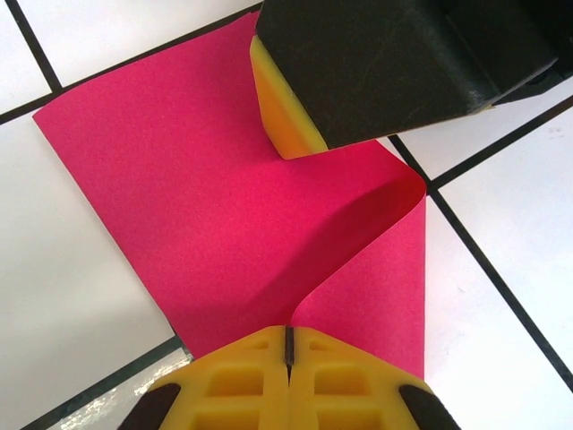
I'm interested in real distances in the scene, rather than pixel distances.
[INFO] line length the spot at pixel (463, 154) to the spot at pixel (433, 398): 10 centimeters
[INFO] the spot at pixel (254, 293) distance to camera: 11 centimeters
[INFO] depth at the spot at pixel (463, 154): 13 centimeters
[INFO] the spot at pixel (433, 398) depth from viewpoint: 6 centimeters
[INFO] dist the spot at pixel (254, 293) to the spot at pixel (425, 324): 6 centimeters
[INFO] the spot at pixel (437, 324) compared to the spot at pixel (352, 365), nearer: the spot at pixel (352, 365)
[INFO] the spot at pixel (388, 354) distance to camera: 11 centimeters
[INFO] direct distance the spot at pixel (437, 324)–the spot at pixel (352, 365): 6 centimeters
